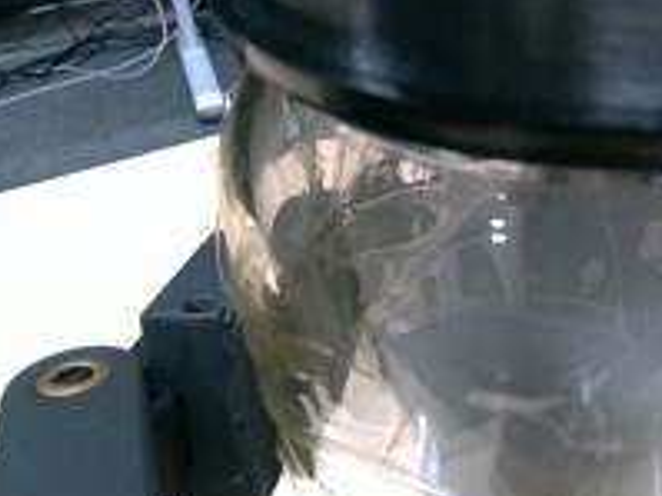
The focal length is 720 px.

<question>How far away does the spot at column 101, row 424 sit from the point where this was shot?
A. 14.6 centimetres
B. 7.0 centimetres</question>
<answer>B</answer>
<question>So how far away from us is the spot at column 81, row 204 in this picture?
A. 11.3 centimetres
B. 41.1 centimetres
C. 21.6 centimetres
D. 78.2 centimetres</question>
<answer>B</answer>
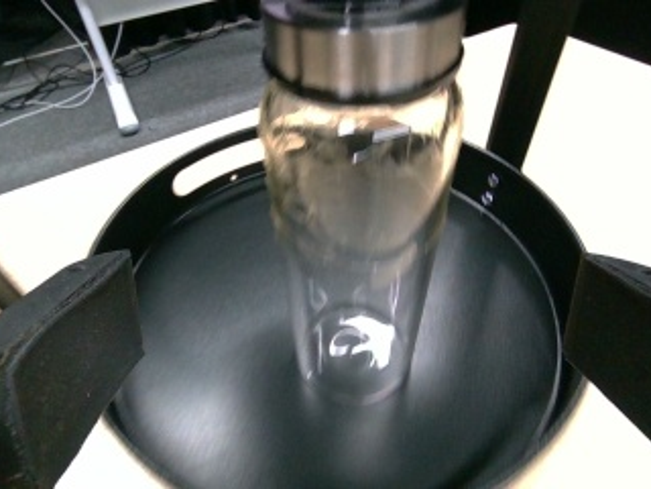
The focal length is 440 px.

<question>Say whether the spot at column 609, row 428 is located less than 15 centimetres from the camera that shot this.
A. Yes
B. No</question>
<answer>B</answer>
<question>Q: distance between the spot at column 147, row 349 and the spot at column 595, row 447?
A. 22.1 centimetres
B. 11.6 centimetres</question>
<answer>A</answer>
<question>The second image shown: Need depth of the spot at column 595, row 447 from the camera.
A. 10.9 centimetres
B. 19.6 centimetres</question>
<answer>B</answer>
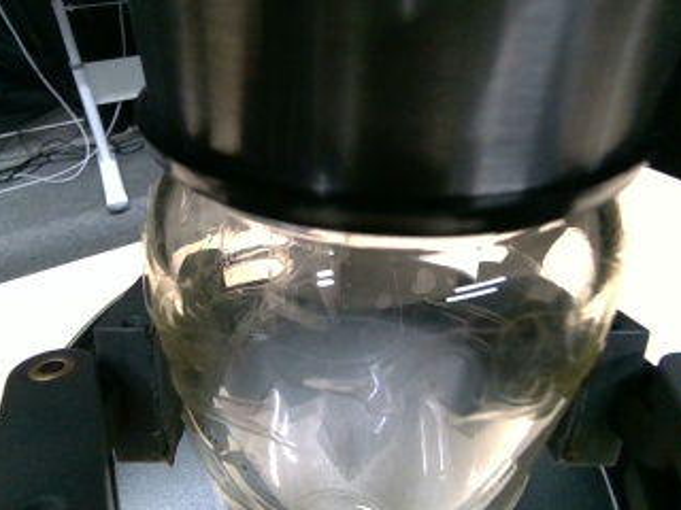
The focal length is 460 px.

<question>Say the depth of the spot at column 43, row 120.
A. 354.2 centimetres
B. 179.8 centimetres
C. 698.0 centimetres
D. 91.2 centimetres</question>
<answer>B</answer>
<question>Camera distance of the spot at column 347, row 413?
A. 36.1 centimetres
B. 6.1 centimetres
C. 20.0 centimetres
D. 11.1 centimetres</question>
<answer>B</answer>
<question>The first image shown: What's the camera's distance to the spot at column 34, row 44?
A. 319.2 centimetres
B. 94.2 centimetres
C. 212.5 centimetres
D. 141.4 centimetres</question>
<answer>C</answer>
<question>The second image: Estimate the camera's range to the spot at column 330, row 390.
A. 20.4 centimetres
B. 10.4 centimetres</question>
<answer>A</answer>
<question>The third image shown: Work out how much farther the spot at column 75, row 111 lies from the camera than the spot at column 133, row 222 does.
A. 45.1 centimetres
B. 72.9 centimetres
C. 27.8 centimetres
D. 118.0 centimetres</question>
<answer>C</answer>
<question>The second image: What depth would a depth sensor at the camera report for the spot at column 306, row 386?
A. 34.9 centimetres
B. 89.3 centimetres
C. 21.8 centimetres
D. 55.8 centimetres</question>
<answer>C</answer>
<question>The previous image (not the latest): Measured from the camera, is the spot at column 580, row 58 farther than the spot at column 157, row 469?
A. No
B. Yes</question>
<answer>B</answer>
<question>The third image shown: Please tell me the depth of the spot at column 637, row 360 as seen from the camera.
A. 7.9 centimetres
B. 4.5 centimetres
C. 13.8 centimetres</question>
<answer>A</answer>
